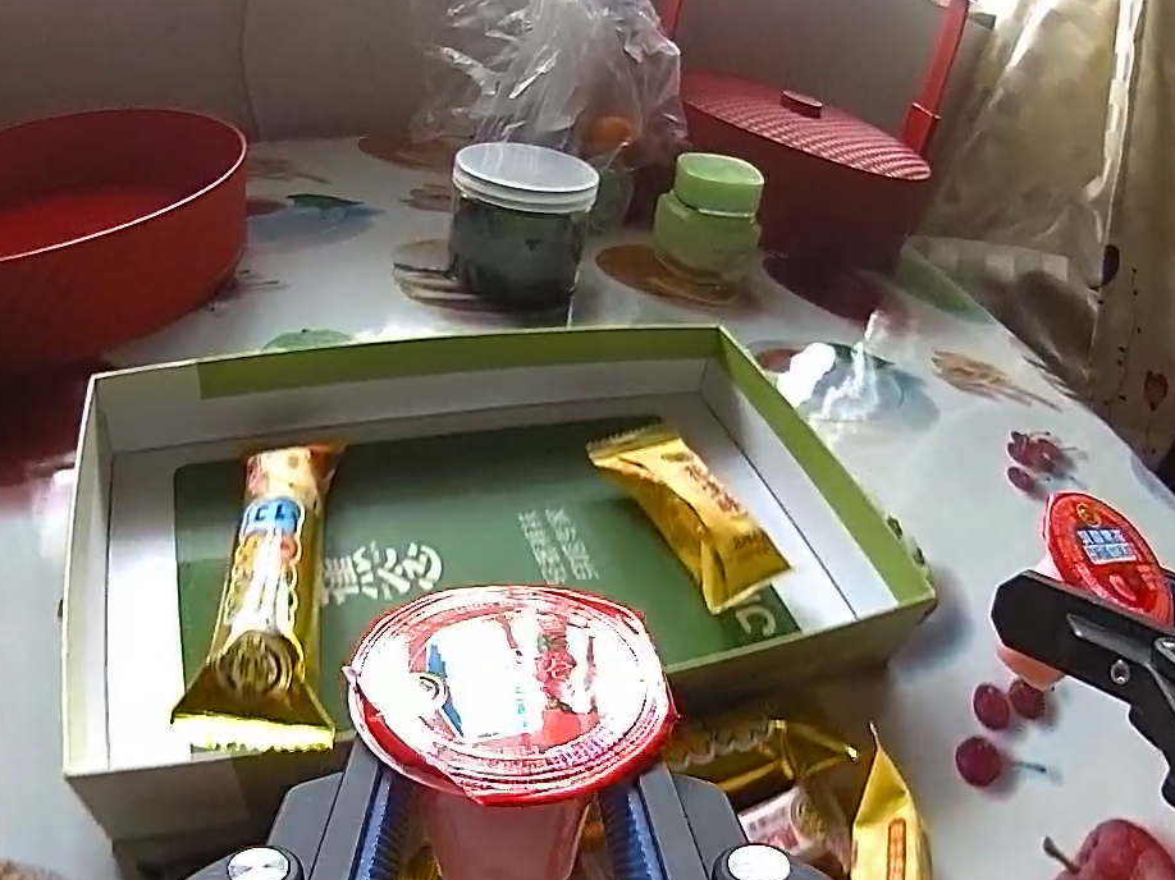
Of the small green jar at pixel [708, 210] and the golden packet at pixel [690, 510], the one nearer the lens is the golden packet.
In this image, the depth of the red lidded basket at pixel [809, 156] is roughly 43 centimeters.
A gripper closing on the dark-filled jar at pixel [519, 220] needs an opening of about 7 centimeters.
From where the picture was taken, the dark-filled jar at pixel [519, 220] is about 35 centimeters away.
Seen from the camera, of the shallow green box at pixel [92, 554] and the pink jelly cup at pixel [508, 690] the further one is the shallow green box.
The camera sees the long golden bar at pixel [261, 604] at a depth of 18 centimeters.
